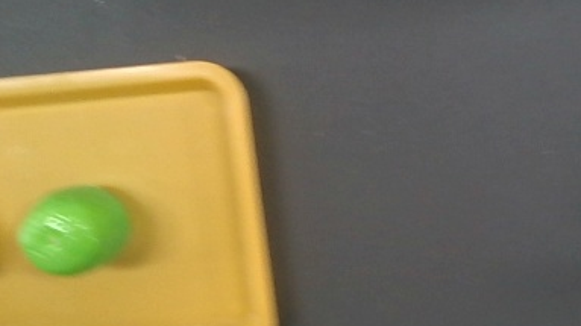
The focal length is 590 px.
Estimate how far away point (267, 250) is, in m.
0.530
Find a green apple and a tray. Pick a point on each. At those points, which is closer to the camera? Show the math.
Green apple: pixel (78, 228), depth ~ 45.2 cm
Tray: pixel (158, 134), depth ~ 50.6 cm
Comparison: 45.2 < 50.6
Closer to the camera: green apple
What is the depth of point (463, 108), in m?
0.520
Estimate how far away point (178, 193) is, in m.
0.514
